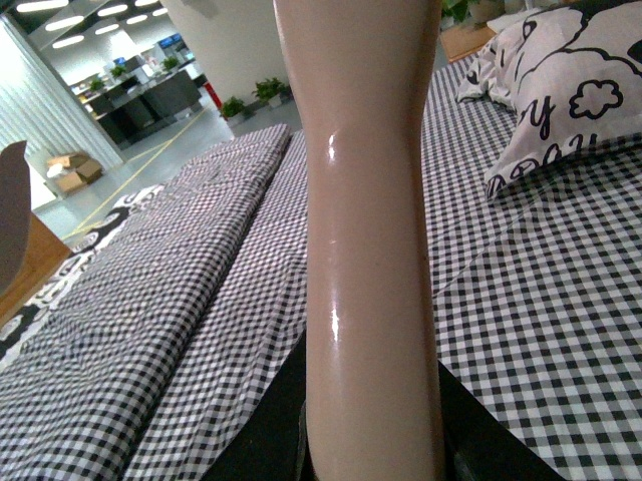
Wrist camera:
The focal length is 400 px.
Q1. Depth of the pale pink brush handle at (367, 200) from the viewer in metres? No need to be exact.
A1. 0.07 m

Q2. Which object has the greater depth, point (505, 37) or point (625, 196)?
A2. point (505, 37)

Q3. checking depth order, point (157, 265) or point (599, 435) nearer the camera?
A3. point (599, 435)

Q4. How far do you reckon the pale pink brush handle at (367, 200) is from point (599, 435) in metres? No need to be exact.
A4. 0.06 m

